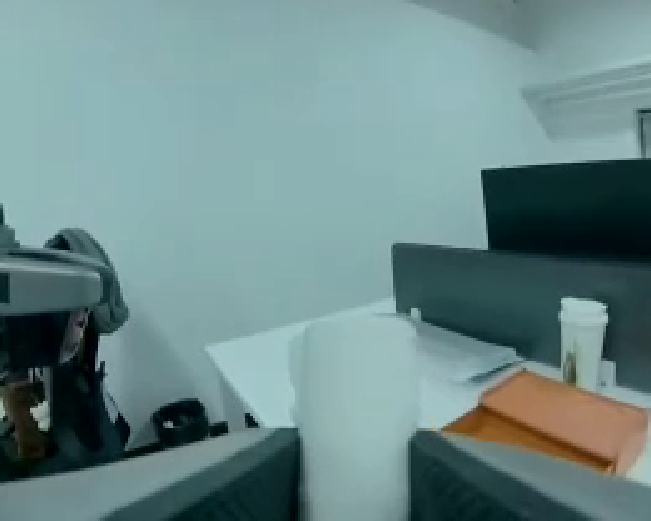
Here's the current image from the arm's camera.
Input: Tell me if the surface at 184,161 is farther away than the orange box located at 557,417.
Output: yes
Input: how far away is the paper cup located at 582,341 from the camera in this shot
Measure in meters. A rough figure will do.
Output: approximately 0.60 meters
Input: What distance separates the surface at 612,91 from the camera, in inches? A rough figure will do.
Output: approximately 106 inches
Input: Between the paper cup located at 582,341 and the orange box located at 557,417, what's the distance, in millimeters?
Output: approximately 170 millimeters
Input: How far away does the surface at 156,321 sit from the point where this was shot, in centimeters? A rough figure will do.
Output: approximately 167 centimeters
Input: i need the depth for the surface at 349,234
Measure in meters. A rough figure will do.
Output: approximately 2.15 meters
